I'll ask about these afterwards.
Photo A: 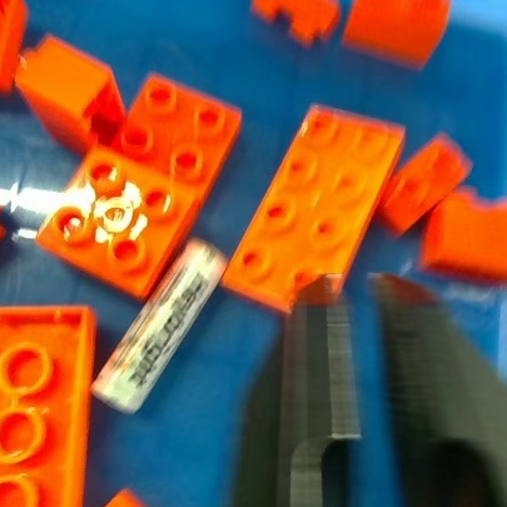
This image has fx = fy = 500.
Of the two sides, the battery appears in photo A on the left.
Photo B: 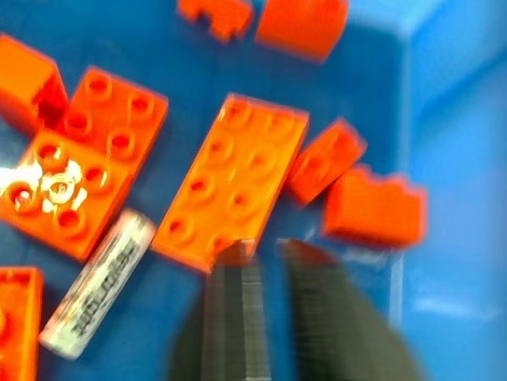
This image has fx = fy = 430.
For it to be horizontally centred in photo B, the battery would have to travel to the right.
